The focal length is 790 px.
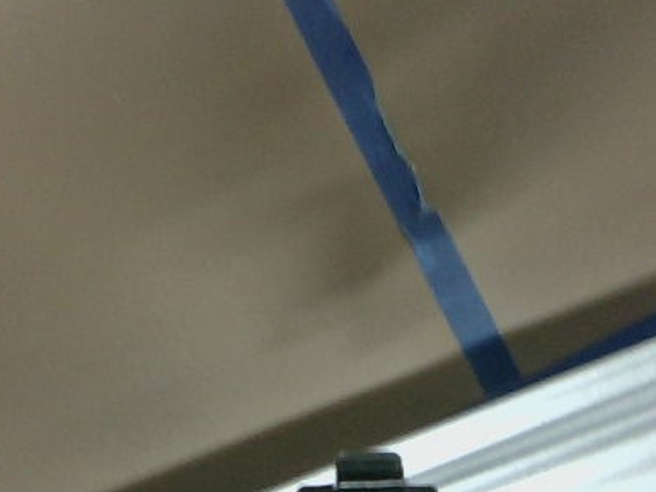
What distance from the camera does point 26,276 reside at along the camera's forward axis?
0.192 meters

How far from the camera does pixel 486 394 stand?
194mm

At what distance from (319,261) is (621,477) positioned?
9.2 centimetres

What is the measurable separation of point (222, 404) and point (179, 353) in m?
0.017

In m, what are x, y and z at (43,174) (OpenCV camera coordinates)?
(-0.068, -0.017, 0.187)

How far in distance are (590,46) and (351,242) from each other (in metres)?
0.070

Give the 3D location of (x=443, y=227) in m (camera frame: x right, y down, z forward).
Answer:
(0.027, -0.004, 0.187)

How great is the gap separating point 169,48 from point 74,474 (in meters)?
0.110

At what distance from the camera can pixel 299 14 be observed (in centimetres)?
17.9

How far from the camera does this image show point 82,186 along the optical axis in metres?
0.188

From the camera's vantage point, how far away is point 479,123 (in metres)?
0.182

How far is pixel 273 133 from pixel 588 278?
0.082 metres

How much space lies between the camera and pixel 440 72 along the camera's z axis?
0.593 feet

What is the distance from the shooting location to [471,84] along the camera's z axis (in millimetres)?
181

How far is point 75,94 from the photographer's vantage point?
0.603ft

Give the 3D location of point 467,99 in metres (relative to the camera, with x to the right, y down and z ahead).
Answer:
(0.032, -0.034, 0.182)

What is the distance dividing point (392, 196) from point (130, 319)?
71 mm

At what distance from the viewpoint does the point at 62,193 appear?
18.8cm
